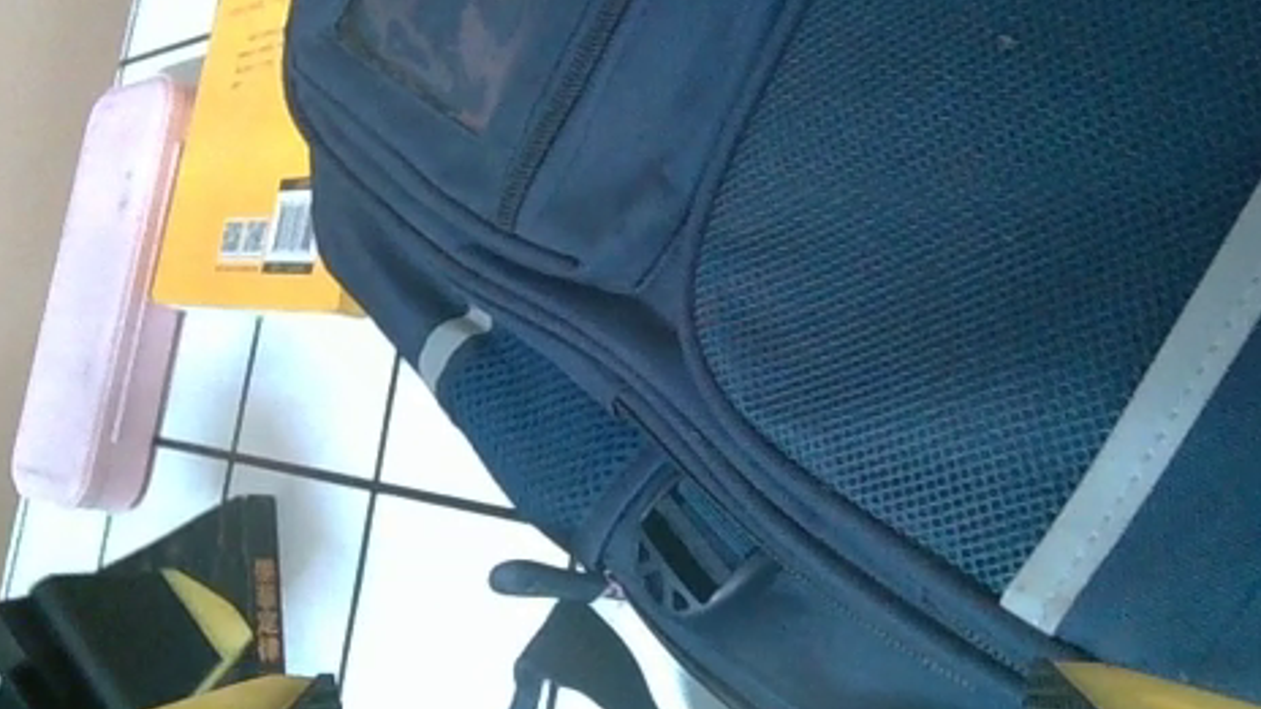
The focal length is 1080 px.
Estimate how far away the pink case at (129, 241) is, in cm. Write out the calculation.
Physical size ~ 20.1 cm
Edge pixels: (70, 507), (166, 77)
Size in pixels = sqrt((166 - 70)**2 + (507 - 77)**2) = 441 px
Distance from the camera = focal length * physical size / size in pixels = 1080 * 20.1 / 441 = 49.2 cm
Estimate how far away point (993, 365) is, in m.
0.181
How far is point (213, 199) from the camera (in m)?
0.461
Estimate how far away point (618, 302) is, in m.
0.246
